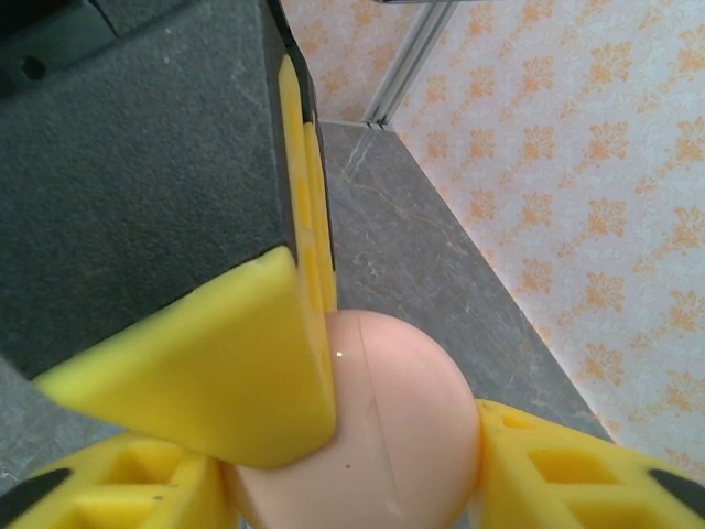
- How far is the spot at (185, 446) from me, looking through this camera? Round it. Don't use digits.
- Seven centimetres
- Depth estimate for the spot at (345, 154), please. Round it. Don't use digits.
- Sixty-seven centimetres
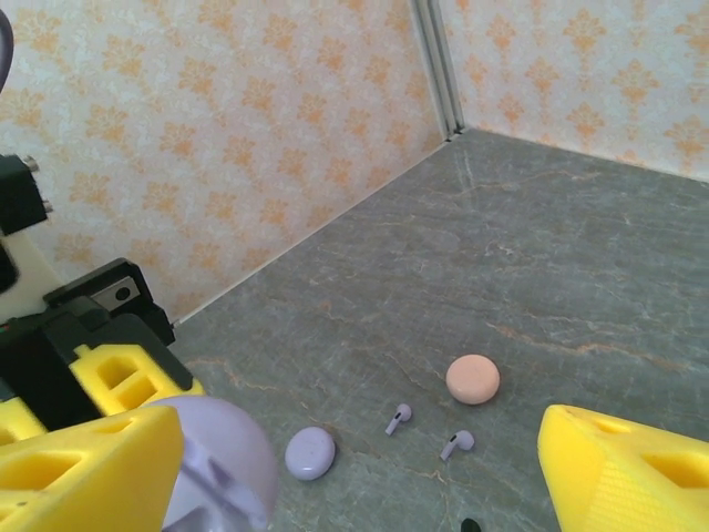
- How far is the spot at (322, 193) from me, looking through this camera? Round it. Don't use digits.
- Eighty-one centimetres
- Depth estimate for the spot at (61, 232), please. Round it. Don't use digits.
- Sixty-two centimetres
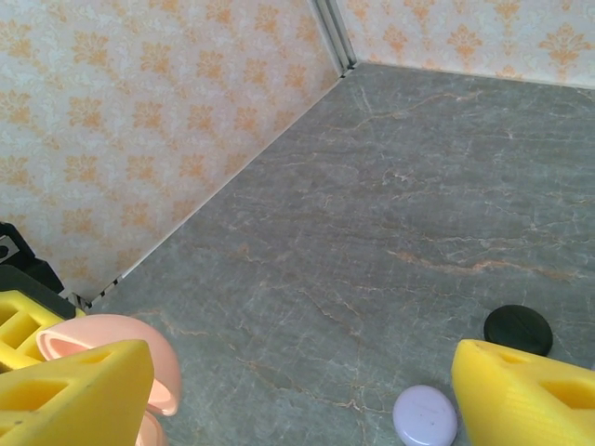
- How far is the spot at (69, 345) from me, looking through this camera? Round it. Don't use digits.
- Eleven centimetres
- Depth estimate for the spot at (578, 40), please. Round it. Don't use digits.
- Forty-four centimetres
